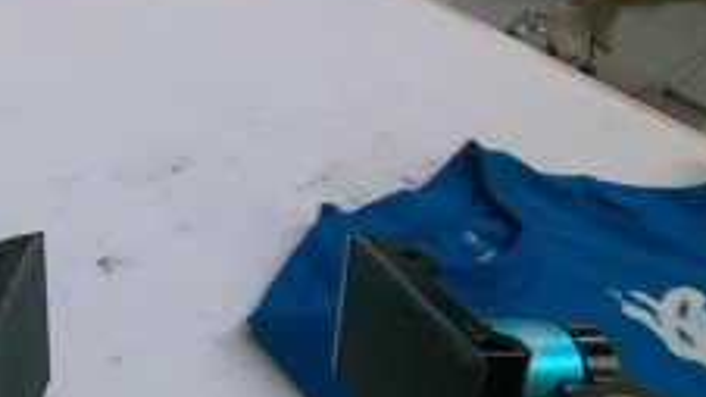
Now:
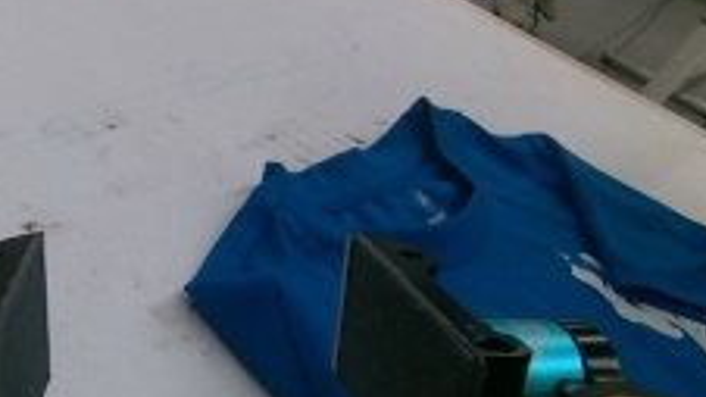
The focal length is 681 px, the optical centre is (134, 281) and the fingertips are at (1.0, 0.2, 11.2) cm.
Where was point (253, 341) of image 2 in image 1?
[311, 369]
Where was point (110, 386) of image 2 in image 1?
out of view
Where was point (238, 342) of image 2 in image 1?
[296, 370]
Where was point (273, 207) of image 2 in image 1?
[327, 245]
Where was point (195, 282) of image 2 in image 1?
[256, 314]
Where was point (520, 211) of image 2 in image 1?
[569, 248]
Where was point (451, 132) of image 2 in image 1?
[500, 173]
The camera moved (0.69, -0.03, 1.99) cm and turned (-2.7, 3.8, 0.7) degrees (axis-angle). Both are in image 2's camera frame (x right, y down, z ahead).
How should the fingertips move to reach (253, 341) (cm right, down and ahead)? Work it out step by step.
Same point in image 1: (311, 369)
Lens distortion: small
Corrected for the turn = (311, 369) rotated by (2.7, -3.8, -0.7) degrees = (264, 334)
Shift in x = 264 - 253 = 11 px
Pixels from centre = 264 - 134 = 130 px
Depth = (focal length * move right - pixels from centre * move ahead) / shift = (681 * 0.69 - 130 * 1.99) / 11 = (469.89 - 258.7) / 11 = 211.19 / 11 = 19.2 cm
Right of the camera = (x - centre x) * depth / focal length = (253 - 134) * 19.2 / 681 = 3.4 cm
Down from the camera = (y - centre y) * depth / focal length = (341 - 281) * 19.2 / 681 = 1.7 cm
From the fingertips = (right, down, depth) - fingertips = (3.4, 1.7, 19.2) - (1.0, 0.2, 11.2) = (2.4, 1.5, 8.0) cm
Is that point where the fingertips would close? no
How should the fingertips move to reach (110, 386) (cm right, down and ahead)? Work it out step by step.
Same point in image 1: out of view, so can't triangulate
Depth by eye: about 18.2 cm
Right of the camera = (x - centre x) * depth / focal length = (110 - 134) * 18.2 / 681 = -0.6 cm
Down from the camera = (y - centre y) * depth / focal length = (386 - 281) * 18.2 / 681 = 2.8 cm
From the fingertips = (right, down, depth) - fingertips = (-0.6, 2.8, 18.2) - (1.0, 0.2, 11.2) = (-1.6, 2.6, 7.0) cm
Is that point where the fingertips would close? no
